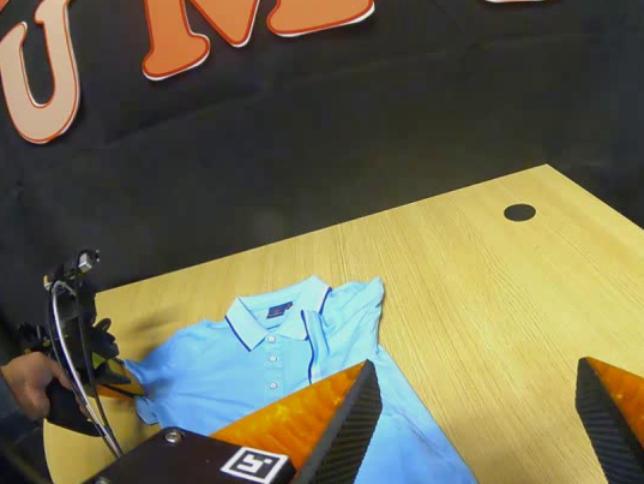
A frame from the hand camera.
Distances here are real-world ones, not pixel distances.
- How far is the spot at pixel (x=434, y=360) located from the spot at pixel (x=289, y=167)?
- The distance of the spot at pixel (x=434, y=360) from the spot at pixel (x=289, y=167) is about 39.3 centimeters.
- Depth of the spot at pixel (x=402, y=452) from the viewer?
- Looking through the camera, the spot at pixel (x=402, y=452) is about 29.1 centimeters away.
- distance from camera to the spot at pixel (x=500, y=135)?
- The camera sees the spot at pixel (x=500, y=135) at a depth of 56.4 centimeters.
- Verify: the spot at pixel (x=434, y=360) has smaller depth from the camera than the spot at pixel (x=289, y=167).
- Yes.
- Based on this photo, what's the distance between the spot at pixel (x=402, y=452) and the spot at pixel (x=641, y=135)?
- From the spot at pixel (x=402, y=452) to the spot at pixel (x=641, y=135) it is 68.5 centimeters.
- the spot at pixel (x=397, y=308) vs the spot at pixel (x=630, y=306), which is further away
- Between the spot at pixel (x=397, y=308) and the spot at pixel (x=630, y=306), the object deeper in the scene is the spot at pixel (x=397, y=308).
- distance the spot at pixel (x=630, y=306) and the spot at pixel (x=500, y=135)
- distance from the spot at pixel (x=630, y=306) to the spot at pixel (x=500, y=135) is roughly 39.1 centimeters
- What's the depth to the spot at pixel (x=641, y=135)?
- The spot at pixel (x=641, y=135) appears at a camera distance of 48.2 centimeters.
